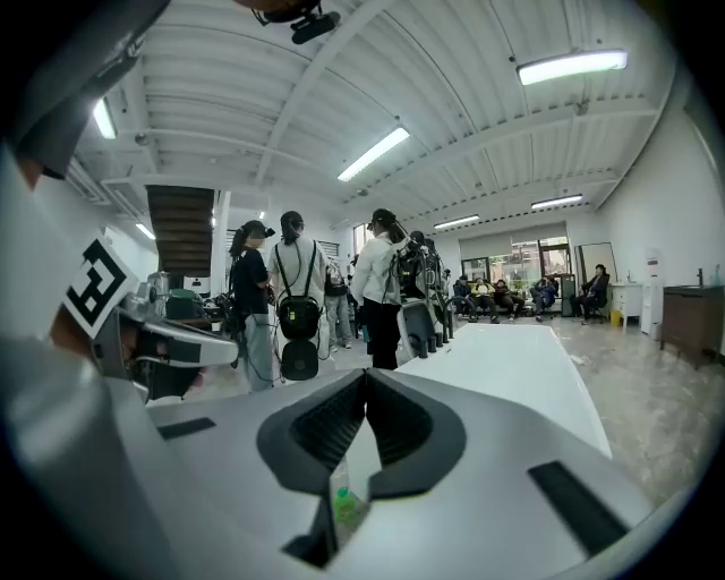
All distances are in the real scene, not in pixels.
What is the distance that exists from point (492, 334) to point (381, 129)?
265.4 centimetres

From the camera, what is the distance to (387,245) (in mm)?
1229

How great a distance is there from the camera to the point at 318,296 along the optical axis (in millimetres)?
1233

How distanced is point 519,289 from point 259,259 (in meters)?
5.83

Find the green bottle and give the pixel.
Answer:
(343,504)

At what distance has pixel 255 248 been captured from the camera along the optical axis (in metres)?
1.31

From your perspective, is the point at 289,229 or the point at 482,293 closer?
the point at 289,229

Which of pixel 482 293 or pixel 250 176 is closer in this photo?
pixel 250 176

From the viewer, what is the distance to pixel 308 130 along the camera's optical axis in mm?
1744

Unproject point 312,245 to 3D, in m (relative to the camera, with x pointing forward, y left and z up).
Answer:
(1.250, 0.394, 0.302)

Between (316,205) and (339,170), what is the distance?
1.08 metres

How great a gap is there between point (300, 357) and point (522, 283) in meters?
5.56

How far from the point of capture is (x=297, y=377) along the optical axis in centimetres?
106.2

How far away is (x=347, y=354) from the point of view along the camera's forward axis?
2.60 meters

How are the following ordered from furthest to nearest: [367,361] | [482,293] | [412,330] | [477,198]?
[482,293] → [477,198] → [367,361] → [412,330]

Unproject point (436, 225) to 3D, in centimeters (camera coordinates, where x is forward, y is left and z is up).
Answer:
(438.9, -200.0, 163.2)

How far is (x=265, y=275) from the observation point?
1.27m

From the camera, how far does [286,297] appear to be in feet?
3.43
